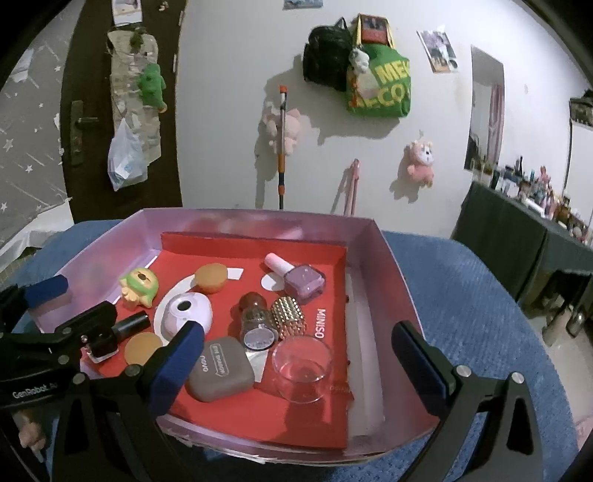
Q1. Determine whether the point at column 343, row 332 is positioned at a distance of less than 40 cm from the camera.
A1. yes

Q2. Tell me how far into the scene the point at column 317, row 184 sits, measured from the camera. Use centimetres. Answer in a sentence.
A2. The depth at the point at column 317, row 184 is 121.2 cm.

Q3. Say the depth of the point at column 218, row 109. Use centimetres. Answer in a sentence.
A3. Measured from the camera, the point at column 218, row 109 is 101.9 cm away.

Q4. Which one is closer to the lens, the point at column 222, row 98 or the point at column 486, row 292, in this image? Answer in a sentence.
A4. Looking at the point at column 222, row 98 and the point at column 486, row 292, the camera sits closer to the point at column 486, row 292.

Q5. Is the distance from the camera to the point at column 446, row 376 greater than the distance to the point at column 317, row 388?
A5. no

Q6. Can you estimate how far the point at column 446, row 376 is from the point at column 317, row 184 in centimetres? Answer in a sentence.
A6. From the point at column 317, row 184 to the point at column 446, row 376 it is 123.7 cm.

